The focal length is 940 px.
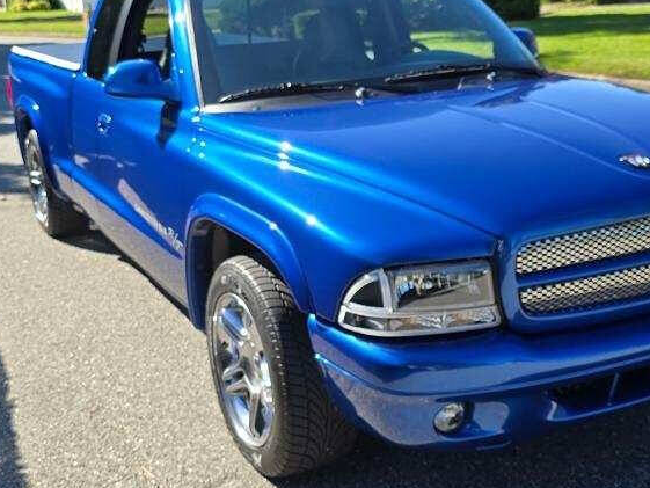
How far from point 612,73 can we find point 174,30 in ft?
30.9

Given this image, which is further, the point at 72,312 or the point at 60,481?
the point at 72,312

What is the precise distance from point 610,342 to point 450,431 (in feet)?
1.77

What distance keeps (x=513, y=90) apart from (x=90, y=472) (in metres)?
2.24

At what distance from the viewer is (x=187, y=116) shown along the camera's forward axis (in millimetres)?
3838

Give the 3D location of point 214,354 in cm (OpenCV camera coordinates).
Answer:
(-43, 42, 363)

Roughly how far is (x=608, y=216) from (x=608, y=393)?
541mm

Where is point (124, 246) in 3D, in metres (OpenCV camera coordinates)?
(-1.04, 0.01, 4.85)

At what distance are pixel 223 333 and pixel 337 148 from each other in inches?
34.6

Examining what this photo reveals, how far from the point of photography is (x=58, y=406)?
4162 mm

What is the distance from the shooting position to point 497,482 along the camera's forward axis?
341cm

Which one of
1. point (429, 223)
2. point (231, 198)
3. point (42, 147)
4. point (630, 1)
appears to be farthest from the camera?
point (630, 1)

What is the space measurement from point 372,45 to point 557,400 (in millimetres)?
2000

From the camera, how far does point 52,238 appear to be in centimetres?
678

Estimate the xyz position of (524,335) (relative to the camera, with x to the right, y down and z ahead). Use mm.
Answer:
(581, 266, 2763)

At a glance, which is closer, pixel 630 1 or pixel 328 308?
pixel 328 308

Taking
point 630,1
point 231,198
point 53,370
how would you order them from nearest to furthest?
point 231,198 → point 53,370 → point 630,1

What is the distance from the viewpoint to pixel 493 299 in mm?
2717

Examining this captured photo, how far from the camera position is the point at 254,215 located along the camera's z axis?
3.18m

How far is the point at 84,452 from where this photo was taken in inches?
148

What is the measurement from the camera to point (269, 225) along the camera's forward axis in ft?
10.1

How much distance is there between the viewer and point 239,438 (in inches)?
141

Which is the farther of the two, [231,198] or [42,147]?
[42,147]
